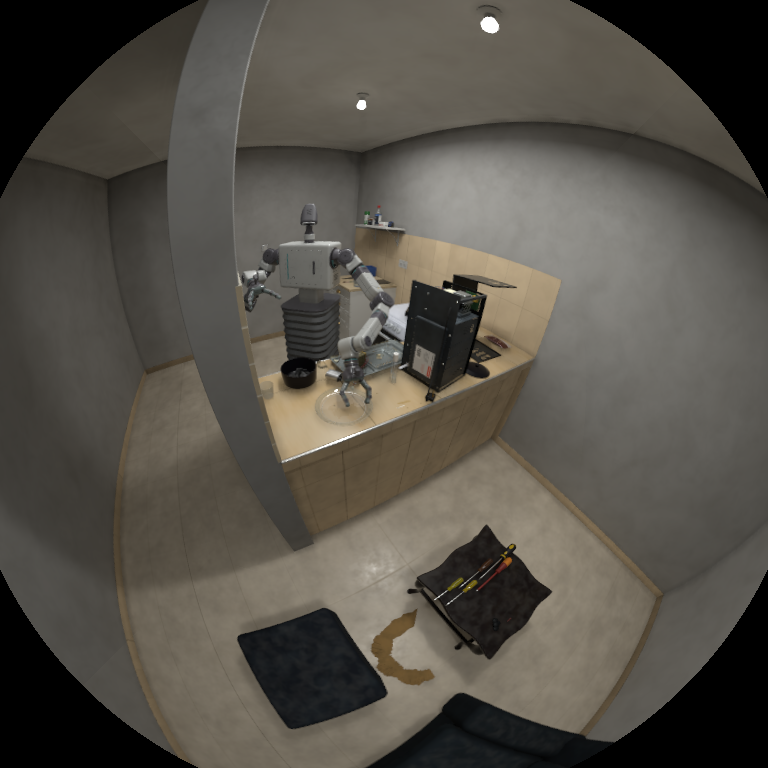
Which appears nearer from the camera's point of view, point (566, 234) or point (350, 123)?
point (566, 234)

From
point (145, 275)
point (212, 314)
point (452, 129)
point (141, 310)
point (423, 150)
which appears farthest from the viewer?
point (141, 310)

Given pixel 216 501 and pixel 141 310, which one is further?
pixel 141 310

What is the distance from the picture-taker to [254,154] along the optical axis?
1854 mm

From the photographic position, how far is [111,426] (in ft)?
4.469

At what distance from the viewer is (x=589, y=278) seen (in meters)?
1.123

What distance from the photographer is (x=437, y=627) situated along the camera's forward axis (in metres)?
0.954

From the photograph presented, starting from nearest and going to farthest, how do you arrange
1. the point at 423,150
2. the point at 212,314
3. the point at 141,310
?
the point at 212,314
the point at 423,150
the point at 141,310

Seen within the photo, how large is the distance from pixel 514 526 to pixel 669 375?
4.752ft

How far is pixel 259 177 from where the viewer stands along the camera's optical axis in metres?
2.077

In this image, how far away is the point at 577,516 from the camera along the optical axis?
148.6 cm

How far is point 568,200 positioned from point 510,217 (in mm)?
474

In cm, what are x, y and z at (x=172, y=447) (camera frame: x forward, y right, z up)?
(171.2, -190.0, -57.0)

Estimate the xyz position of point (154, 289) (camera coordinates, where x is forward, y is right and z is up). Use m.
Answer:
(2.064, -2.756, 1.135)

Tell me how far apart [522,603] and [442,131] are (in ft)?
11.032

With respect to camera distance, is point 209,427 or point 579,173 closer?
point 579,173

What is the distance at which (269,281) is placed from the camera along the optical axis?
294.6 cm

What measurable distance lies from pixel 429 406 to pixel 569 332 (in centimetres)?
112.6

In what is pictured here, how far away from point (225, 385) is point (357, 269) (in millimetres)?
978

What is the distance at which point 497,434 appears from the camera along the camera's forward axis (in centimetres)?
213.1

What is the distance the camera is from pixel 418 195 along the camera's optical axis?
2.049 m

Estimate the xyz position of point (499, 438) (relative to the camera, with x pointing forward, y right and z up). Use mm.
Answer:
(2115, 1037, -489)

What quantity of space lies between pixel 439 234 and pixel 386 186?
108.5 cm
